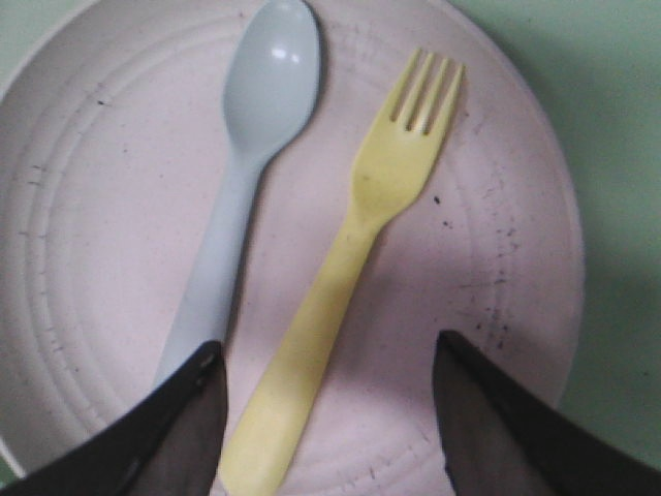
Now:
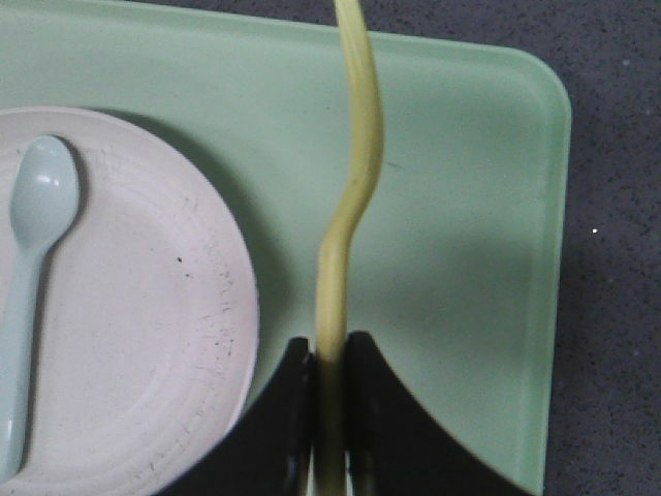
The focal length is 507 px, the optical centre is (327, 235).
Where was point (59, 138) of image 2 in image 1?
[303, 2]
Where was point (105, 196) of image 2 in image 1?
[347, 97]
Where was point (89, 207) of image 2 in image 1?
[323, 108]
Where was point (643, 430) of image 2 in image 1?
out of view
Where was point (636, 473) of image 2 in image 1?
out of view
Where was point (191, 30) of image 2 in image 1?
out of view
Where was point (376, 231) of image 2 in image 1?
out of view
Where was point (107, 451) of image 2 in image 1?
[312, 433]
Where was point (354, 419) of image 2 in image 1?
on the gripper
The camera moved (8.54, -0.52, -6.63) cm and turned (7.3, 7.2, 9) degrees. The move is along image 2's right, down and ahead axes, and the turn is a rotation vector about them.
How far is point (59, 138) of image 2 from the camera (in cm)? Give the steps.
Match in image 1: (303, 2)
Lens distortion: small
Corrected for the turn = (303, 2) rotated by (-7.3, -7.2, -9) degrees = (211, 84)
Parallax in x = 211 - 59 = 152 px
Pixels from centre = 211 - 327 = -116 px
Depth = (focal length * move right - pixels from centre * move ahead) / parallax = (507 * 8.54 - (-116) * (-6.63)) / 152 = (4329.78 - 769.08) / 152 = 3560.7 / 152 = 23.4 cm
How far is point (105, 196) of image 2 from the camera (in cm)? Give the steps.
Match in image 1: (347, 97)
Lens distortion: small
Corrected for the turn = (347, 97) rotated by (-7.3, -7.2, -9) degrees = (267, 167)
Parallax in x = 267 - 105 = 162 px
Pixels from centre = 267 - 327 = -60 px
Depth = (focal length * move right - pixels from centre * move ahead) / parallax = (507 * 8.54 - (-60) * (-6.63)) / 162 = (4329.78 - 397.8) / 162 = 3931.98 / 162 = 24.3 cm
